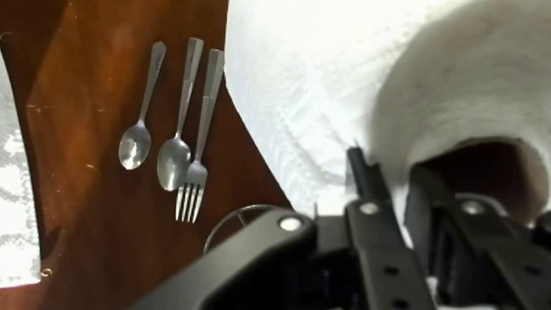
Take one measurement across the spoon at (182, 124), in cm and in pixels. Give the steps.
True span ≈ 15.8 cm
Endpoints: (166, 190), (203, 43)
Span in pixels = √((203 − 166)² + (190 − 43)²) = 152 px
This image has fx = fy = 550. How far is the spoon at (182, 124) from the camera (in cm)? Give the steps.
Depth = focal length × true span / span in pixels = 550 × 15.8 / 152 = 57.2 cm
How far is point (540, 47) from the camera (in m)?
0.14
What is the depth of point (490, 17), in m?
0.13
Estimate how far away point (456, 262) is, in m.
0.12
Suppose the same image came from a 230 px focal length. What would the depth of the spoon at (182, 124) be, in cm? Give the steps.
Depth = focal length × true span / span in pixels = 230 × 15.8 / 152 = 23.9 cm
